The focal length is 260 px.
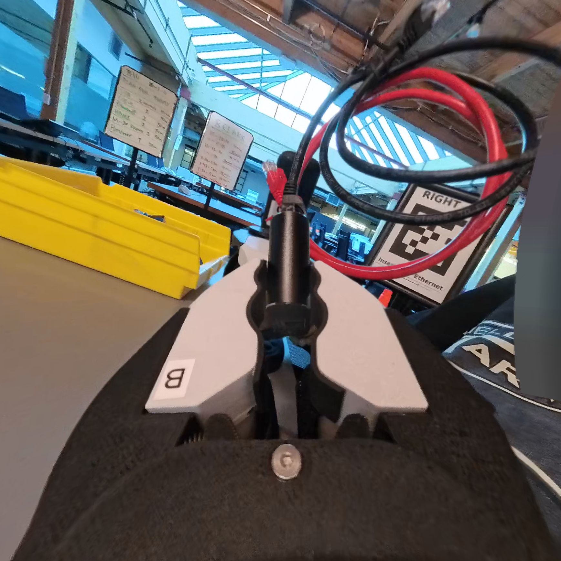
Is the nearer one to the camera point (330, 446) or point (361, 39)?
point (330, 446)

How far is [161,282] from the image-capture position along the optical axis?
1.265ft

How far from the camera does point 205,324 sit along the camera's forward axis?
0.088m

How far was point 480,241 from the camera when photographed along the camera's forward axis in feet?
2.017

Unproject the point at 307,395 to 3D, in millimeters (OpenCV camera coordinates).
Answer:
(29, 121, 271)

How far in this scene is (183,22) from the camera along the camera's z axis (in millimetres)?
4839

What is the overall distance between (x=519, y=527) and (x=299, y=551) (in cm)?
3.8

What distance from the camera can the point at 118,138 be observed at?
1296mm

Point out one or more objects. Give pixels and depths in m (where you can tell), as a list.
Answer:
- red cord [409,269]
- black cord [415,221]
- yellow bin [97,227]: 0.364 m
- black barrel [285,251]: 0.129 m

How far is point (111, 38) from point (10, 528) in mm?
7329

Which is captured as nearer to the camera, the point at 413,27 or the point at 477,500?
the point at 477,500

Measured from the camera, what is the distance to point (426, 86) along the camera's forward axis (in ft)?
12.703

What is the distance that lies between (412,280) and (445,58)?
13.563 feet

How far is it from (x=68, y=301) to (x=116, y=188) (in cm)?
34.1

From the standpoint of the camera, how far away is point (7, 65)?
3971 millimetres

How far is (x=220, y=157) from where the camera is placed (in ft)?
4.681

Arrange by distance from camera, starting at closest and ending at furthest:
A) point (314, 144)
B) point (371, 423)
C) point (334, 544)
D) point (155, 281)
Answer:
point (334, 544)
point (371, 423)
point (314, 144)
point (155, 281)

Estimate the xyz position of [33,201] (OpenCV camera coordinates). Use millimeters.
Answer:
(-325, -103, 356)
